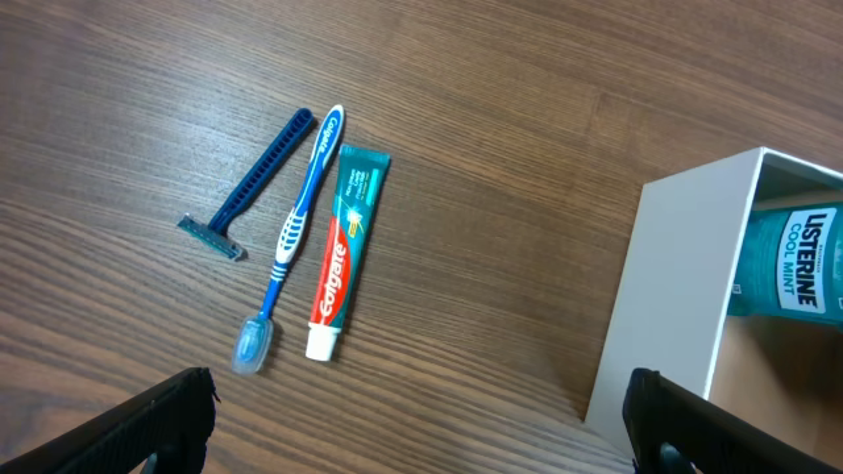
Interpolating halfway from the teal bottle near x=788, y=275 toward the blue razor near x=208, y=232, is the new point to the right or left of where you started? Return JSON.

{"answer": "left"}

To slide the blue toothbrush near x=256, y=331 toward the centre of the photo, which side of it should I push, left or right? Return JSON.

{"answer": "left"}

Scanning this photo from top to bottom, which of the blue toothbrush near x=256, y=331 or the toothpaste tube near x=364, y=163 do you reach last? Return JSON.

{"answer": "the blue toothbrush"}

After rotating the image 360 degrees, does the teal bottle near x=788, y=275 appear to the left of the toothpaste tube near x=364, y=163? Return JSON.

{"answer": "no"}

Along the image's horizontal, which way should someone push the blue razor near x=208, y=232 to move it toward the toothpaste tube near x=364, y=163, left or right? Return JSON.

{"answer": "right"}

